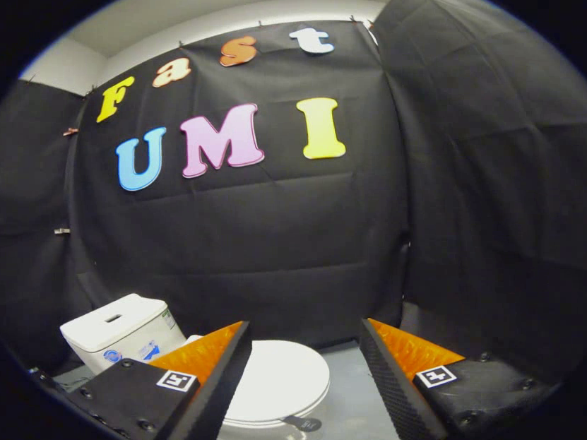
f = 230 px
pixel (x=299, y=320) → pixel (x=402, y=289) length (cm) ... 54.2
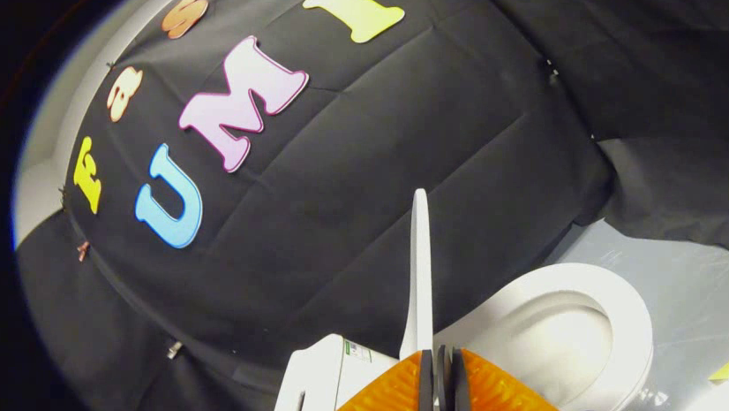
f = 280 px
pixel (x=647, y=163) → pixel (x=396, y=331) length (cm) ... 125.6
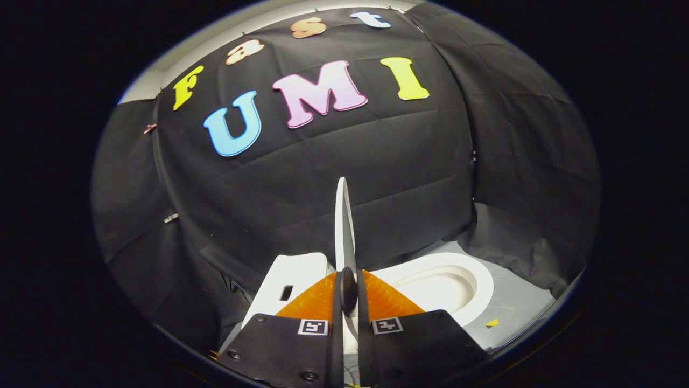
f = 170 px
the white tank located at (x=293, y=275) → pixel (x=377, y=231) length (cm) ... 62.3
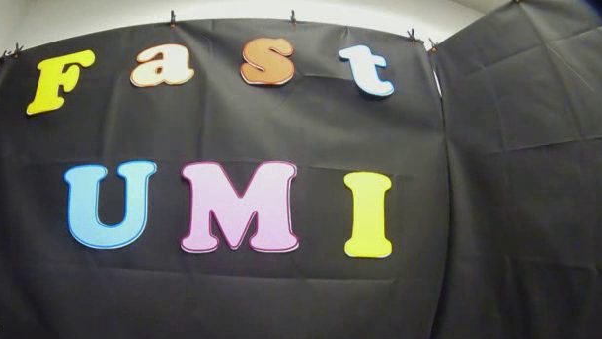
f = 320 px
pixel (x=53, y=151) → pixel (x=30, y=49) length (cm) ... 72.5
